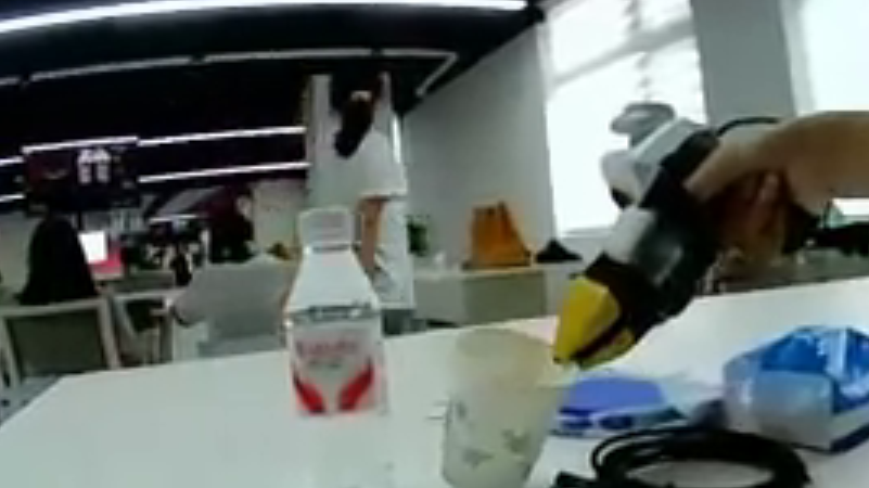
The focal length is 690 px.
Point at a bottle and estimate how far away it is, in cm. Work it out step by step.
Pixel: (330, 313)
Endpoints: (290, 370), (383, 358)
Span in pixels = sqrt((383 - 290)**2 + (370 - 358)**2) = 94 px
Actual span ~ 5.4 cm
Depth = focal length * actual span / span in pixels = 690 * 5.4 / 94 = 39.6 cm
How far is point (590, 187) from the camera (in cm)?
504.1
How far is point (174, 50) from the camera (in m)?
4.79
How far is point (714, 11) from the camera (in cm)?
344.3
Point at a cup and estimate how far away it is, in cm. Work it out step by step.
Pixel: (512, 382)
Endpoints: (446, 411), (549, 423)
Span in pixels = sqrt((549 - 446)**2 + (423 - 411)**2) = 104 px
Actual span ~ 5.9 cm
Depth = focal length * actual span / span in pixels = 690 * 5.9 / 104 = 39.1 cm
